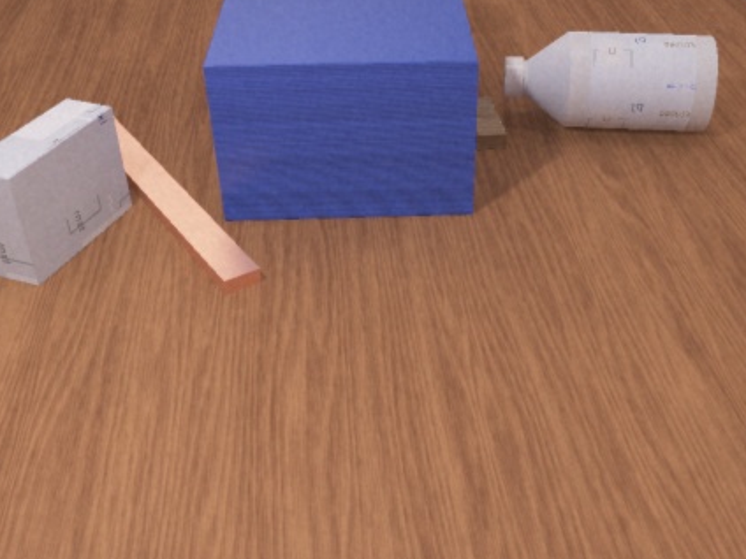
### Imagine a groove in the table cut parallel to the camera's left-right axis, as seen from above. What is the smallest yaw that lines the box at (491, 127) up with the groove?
approx. 85°

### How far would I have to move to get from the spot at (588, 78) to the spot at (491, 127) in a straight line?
approx. 3 inches

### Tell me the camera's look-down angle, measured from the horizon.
approx. 35°

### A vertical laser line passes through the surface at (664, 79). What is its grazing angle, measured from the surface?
approx. 27°

